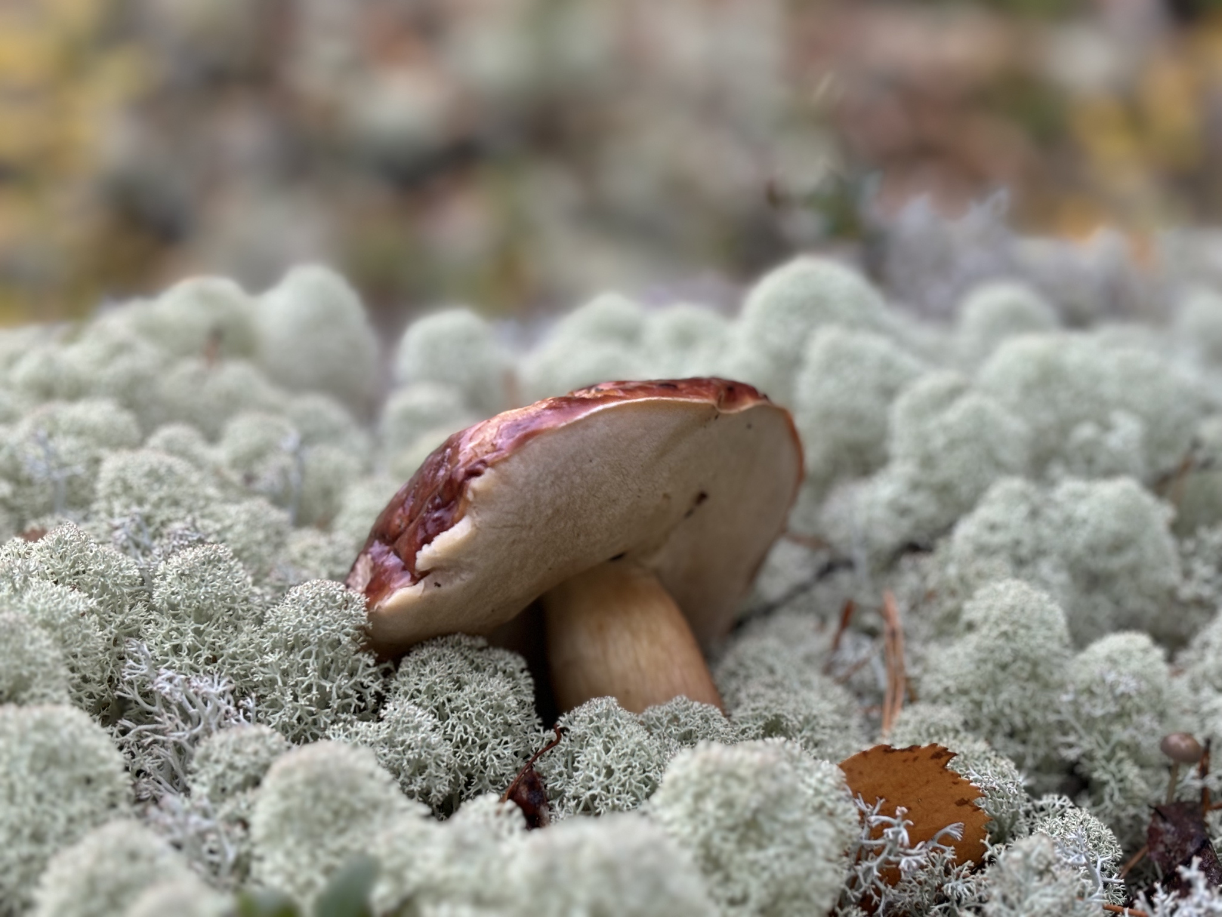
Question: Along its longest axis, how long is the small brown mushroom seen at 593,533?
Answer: 109 mm

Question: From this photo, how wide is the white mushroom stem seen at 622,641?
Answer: 41 mm

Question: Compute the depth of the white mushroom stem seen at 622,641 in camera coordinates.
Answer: 413 mm

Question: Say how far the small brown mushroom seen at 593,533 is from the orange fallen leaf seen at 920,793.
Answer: 96 mm

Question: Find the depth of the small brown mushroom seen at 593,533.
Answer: 381 mm

